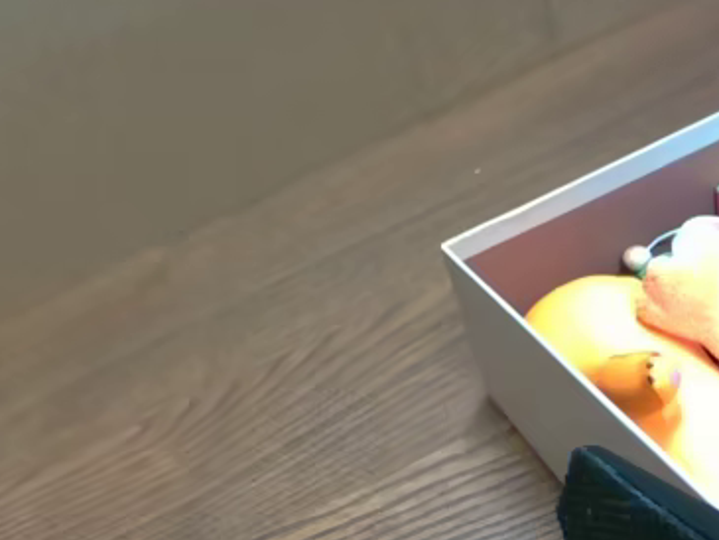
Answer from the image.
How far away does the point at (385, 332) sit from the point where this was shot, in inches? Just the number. 15.6
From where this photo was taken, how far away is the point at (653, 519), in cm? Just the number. 8.2
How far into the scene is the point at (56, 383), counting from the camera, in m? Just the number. 0.467
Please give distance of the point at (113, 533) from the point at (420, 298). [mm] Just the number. 223
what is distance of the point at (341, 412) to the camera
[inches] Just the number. 13.9
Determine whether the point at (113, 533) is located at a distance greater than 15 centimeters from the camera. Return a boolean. True
